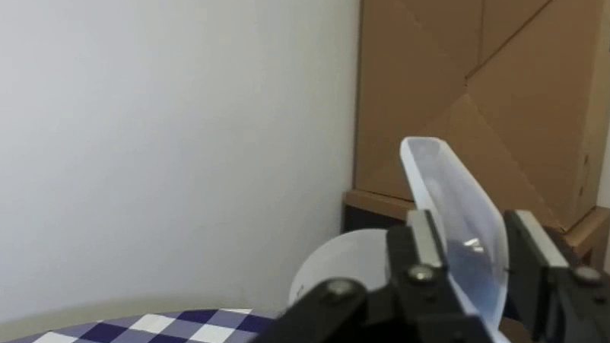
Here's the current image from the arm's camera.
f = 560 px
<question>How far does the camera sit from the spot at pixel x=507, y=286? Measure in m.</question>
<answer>Approximately 0.157 metres.</answer>
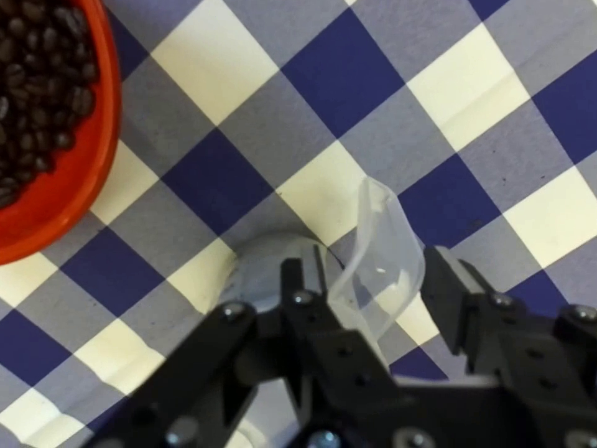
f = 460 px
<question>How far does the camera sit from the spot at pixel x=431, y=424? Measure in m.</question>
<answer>Approximately 0.078 metres.</answer>
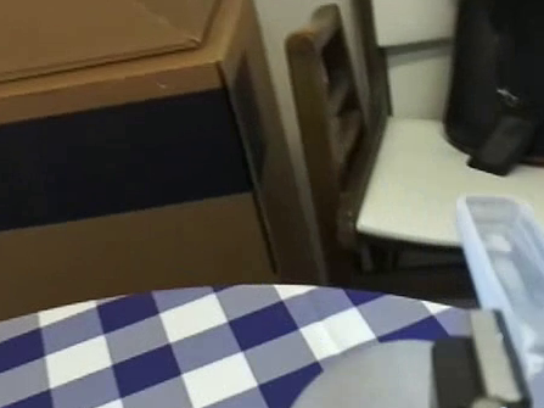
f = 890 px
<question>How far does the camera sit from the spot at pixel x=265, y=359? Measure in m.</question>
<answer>Approximately 0.642 metres.</answer>
